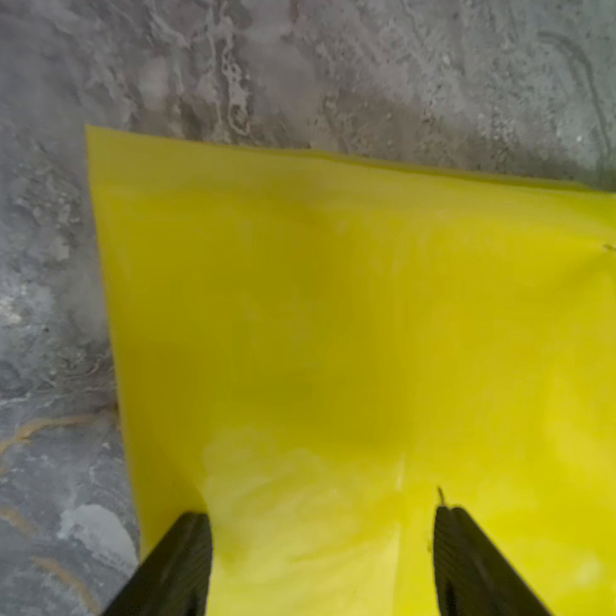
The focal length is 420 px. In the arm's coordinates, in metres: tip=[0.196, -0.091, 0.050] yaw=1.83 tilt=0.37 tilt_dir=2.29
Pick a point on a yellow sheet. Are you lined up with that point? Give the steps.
Yellow sheet: at (607, 363)
Where the gripper would land: (295, 449)
Error right in the picture ≈ 0.104 m
Error up in the picture ≈ 0.011 m
Picture right, in the arm's axes = (cos(yaw), sin(yaw)) = (cos(1.83), sin(1.83)) = (-0.256, 0.967)
Picture up, in the arm's axes = (-sin(yaw), cos(yaw)) = (-0.967, -0.256)
Move = error right · picture right + error up · picture up = 0.104 · (-0.256, 0.967) + 0.011 · (-0.967, -0.256) = (-0.037, 0.098) m
Goal = tip + move = (0.196, -0.091) + (-0.037, 0.098) = (0.159, 0.007) m
Distance to move = √((-0.037)² + 0.098²) = 0.105 m
Lined up (within 0.02 m)? 0.105 ≥ 0.02, so no
